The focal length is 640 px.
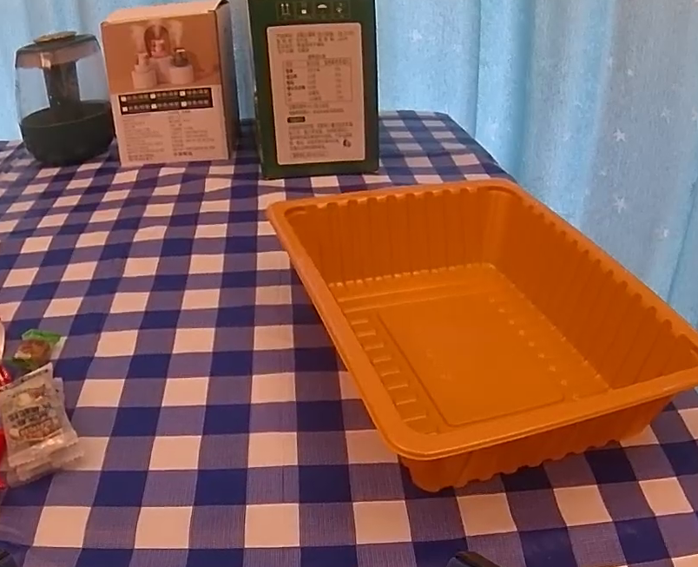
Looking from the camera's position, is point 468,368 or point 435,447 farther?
point 468,368

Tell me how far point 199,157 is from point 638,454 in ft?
1.91

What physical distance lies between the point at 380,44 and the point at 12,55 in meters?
0.65

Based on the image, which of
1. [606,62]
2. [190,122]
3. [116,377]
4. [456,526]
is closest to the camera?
[456,526]

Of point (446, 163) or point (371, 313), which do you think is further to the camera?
point (446, 163)

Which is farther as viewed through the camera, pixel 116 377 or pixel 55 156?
pixel 55 156

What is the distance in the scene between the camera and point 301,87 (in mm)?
651

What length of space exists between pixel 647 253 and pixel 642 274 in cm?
4.0

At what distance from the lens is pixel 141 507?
0.32m

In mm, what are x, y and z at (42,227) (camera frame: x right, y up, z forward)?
(-303, 65, 604)

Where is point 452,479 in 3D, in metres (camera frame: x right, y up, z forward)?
(0.056, -0.099, 0.325)

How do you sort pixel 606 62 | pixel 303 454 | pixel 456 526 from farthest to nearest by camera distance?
pixel 606 62, pixel 303 454, pixel 456 526

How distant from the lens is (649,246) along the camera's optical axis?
996mm

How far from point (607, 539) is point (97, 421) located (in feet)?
1.00

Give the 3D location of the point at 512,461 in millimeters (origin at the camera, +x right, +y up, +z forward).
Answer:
(90, -91, 333)

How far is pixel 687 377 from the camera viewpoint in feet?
1.04

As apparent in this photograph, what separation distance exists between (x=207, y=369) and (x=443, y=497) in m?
0.18

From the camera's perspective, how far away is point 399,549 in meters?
0.30

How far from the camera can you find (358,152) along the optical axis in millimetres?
697

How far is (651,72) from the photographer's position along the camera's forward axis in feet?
2.86

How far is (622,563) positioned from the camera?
0.29 meters

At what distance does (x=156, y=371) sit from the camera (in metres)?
0.41

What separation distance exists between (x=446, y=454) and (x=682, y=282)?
37.22 inches
